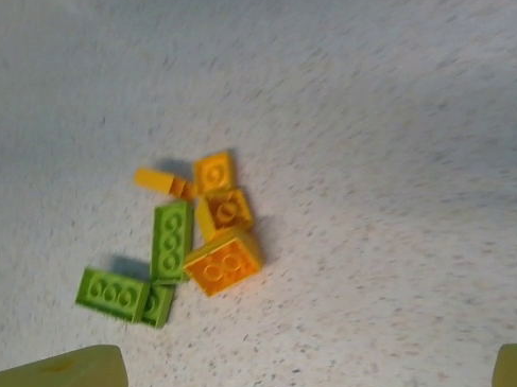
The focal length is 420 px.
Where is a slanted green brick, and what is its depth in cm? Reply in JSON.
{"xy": [159, 301], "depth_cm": 32.7}
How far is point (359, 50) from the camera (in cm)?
32.2
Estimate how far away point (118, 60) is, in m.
0.418
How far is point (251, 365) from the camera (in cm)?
29.9
